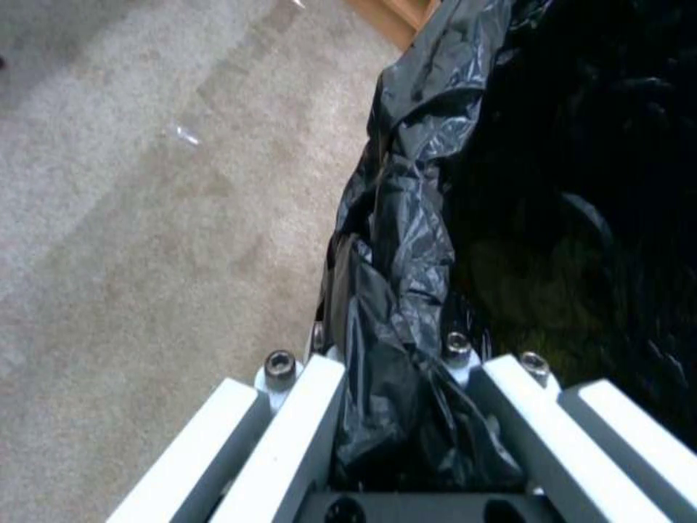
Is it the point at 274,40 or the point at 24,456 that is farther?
the point at 274,40

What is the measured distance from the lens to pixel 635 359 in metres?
0.203

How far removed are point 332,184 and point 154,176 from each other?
27.4cm

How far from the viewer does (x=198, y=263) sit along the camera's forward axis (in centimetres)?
46.0

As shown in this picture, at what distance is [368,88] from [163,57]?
15.90 inches

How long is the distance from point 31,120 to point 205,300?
0.891ft

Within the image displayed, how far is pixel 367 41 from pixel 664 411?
32.05 inches

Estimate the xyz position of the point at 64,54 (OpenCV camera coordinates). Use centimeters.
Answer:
(-39.5, -21.5, 49.2)

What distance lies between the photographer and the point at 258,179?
1.814ft

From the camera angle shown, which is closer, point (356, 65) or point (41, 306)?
point (41, 306)

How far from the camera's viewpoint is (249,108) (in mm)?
603

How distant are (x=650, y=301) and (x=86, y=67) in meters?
0.656

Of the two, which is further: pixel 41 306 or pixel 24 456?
pixel 41 306

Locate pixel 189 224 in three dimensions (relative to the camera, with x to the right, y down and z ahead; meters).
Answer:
(-0.211, -0.036, 0.475)

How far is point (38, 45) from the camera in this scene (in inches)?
18.90

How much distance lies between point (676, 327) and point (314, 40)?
2.398ft

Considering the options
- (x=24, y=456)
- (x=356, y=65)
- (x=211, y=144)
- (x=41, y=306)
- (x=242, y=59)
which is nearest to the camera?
(x=24, y=456)

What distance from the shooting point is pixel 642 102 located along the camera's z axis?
0.174 metres

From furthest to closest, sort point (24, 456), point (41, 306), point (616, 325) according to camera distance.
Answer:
1. point (41, 306)
2. point (24, 456)
3. point (616, 325)

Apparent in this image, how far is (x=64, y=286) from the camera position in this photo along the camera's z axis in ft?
1.261

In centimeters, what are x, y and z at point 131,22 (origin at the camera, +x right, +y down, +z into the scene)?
(-34.7, -28.5, 56.4)

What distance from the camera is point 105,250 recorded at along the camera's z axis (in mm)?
416

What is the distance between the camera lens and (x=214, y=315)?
442mm
